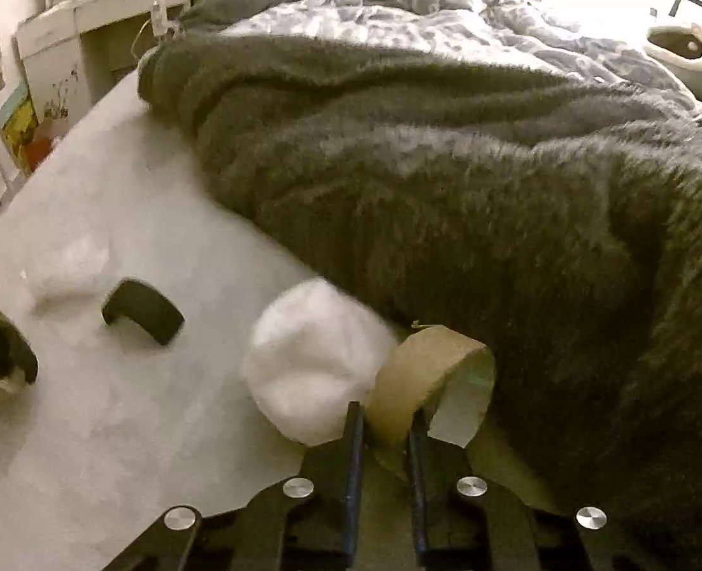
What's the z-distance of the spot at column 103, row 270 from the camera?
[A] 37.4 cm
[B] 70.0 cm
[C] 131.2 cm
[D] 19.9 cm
D
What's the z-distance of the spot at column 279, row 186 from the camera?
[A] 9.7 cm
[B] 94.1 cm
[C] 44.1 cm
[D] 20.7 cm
D
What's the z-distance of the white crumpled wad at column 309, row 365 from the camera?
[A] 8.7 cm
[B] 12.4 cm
B
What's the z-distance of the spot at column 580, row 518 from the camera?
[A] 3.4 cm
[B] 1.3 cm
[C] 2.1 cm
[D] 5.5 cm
D
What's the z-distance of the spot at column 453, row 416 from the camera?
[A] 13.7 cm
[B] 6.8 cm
A
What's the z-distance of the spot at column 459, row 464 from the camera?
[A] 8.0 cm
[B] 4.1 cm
A
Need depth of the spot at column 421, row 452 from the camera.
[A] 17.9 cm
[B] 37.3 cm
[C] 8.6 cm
C
